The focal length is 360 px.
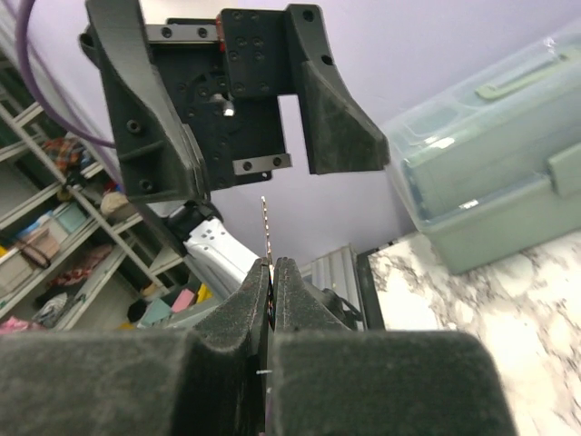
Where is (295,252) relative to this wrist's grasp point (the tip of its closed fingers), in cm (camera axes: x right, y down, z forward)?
(1.1, 5.2, 63.6)

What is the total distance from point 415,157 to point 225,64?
31.6 cm

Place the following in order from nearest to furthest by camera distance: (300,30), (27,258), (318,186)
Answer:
(300,30), (318,186), (27,258)

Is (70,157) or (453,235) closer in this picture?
(453,235)

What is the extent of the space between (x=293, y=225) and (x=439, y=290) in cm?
32.1

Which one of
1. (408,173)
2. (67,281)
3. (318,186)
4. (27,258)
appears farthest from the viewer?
(67,281)

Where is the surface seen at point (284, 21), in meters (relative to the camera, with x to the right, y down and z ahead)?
(-0.005, -0.120, 0.213)

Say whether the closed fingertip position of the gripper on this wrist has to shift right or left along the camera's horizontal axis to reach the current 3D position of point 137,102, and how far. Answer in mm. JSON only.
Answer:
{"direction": "left", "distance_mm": 60}

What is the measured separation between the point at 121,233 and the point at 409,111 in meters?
2.403

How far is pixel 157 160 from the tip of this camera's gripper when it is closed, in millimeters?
83

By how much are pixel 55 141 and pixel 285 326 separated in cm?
256.9

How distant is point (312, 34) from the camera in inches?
8.04

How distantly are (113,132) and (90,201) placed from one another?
8.046 feet

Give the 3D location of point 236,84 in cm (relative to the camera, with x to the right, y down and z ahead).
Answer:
(-3.3, -7.9, 20.5)

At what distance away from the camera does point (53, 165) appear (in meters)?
2.095

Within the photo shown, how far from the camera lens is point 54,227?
2.167 metres

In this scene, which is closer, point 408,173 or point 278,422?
point 278,422

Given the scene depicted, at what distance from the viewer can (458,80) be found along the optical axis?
595mm

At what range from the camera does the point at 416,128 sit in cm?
51.7

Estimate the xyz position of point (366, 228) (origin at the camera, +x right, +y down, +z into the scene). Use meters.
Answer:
(0.152, 0.016, 0.742)

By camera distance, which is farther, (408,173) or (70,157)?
(70,157)

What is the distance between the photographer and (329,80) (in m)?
0.185

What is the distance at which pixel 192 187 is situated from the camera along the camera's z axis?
5.06 inches

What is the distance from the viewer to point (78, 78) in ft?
1.967

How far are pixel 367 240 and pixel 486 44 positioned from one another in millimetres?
406

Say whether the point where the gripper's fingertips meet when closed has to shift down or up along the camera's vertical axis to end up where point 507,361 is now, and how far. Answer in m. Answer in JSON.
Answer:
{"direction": "down", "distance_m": 0.142}

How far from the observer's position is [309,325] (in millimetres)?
80
